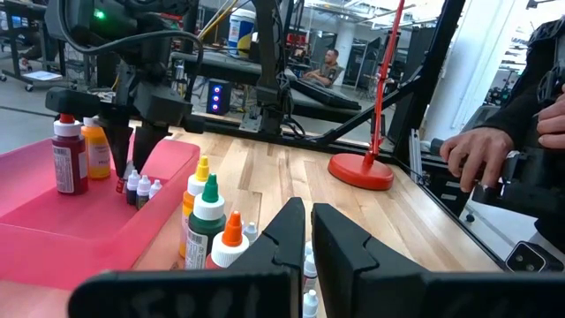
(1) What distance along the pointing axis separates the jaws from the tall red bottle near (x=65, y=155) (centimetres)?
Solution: Approximately 25.6 centimetres
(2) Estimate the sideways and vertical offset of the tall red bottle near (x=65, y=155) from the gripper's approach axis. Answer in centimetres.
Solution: Left: 30.0 centimetres, then down: 6.4 centimetres
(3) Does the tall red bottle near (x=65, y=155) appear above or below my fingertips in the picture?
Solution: Above
